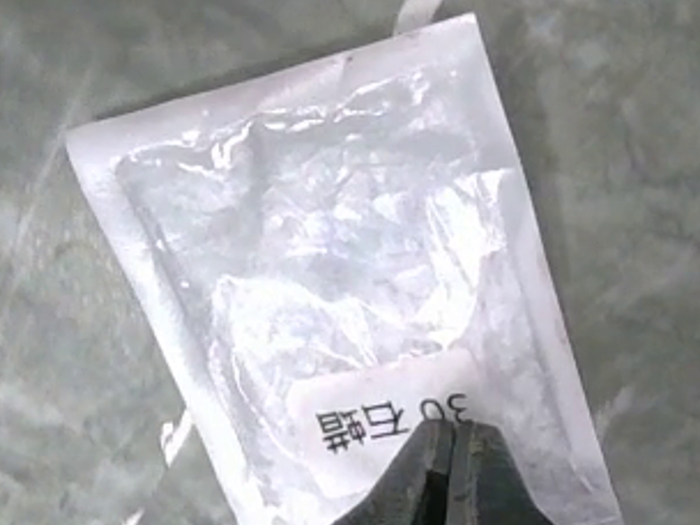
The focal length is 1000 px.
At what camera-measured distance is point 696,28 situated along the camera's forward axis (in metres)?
0.130

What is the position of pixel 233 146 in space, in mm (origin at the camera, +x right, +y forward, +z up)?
(-16, 145, 16)

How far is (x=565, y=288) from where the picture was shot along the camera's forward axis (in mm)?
142

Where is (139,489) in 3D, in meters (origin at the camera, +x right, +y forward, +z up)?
(-0.033, 0.164, -0.036)

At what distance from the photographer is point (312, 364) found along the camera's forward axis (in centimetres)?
15.2

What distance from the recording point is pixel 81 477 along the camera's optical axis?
16.5 cm

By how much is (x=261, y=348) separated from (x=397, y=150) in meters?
0.037

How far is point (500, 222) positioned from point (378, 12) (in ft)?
0.108

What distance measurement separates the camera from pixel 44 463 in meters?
0.166

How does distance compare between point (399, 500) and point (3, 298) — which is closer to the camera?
point (399, 500)

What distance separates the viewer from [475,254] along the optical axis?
0.468ft

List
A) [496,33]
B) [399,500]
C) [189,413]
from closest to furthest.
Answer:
[399,500], [496,33], [189,413]

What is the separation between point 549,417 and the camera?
0.484 ft

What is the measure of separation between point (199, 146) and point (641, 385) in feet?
0.238

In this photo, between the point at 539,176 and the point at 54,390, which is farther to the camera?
the point at 54,390

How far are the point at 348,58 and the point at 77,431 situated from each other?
0.239 ft

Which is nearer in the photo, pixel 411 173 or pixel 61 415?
pixel 411 173

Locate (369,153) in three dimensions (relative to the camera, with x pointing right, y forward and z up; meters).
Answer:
(0.003, 0.142, 0.015)

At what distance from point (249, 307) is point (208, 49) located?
0.037 metres

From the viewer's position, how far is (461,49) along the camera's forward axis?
0.136m

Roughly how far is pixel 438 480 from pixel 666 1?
69mm

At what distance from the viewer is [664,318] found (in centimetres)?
14.1

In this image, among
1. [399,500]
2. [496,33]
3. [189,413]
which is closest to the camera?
[399,500]
